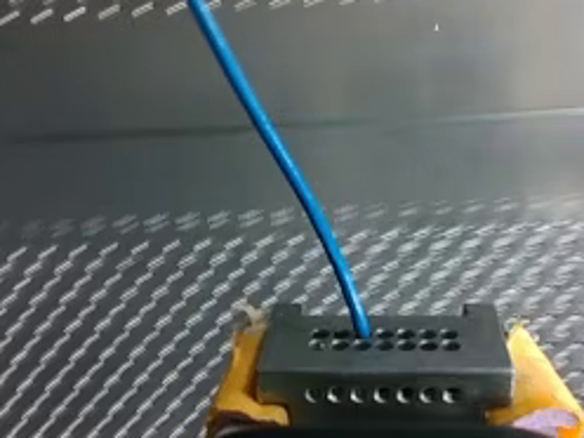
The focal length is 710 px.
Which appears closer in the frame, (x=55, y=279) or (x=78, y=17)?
(x=78, y=17)

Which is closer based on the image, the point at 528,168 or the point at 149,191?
the point at 528,168

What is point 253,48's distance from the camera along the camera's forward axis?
42.7 centimetres

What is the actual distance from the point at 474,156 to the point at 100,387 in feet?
0.961

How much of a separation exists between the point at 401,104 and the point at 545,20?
0.309 feet

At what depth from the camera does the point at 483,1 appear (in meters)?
0.401

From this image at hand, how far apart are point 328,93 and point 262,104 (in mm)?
40

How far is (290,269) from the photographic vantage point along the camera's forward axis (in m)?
0.456

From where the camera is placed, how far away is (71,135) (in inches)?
17.91

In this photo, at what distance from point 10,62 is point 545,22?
314 mm

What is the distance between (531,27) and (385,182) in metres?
0.123

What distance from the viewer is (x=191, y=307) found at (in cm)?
47.2

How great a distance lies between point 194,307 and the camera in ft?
1.546

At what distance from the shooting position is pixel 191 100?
0.439 meters

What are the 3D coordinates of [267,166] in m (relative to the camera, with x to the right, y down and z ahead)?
(-0.015, -0.032, 0.443)

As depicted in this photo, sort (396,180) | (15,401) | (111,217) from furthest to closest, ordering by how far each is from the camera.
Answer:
1. (15,401)
2. (111,217)
3. (396,180)

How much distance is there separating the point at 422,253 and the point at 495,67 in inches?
4.75

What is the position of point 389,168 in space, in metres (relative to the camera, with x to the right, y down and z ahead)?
(0.060, -0.031, 0.432)

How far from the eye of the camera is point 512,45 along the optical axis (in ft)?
1.329

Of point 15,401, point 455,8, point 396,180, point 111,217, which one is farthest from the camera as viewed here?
point 15,401

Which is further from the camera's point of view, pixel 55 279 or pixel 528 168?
pixel 55 279

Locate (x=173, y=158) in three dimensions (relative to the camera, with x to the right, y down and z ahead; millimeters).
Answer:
(-72, -36, 450)

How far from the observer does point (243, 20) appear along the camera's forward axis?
1.390 feet
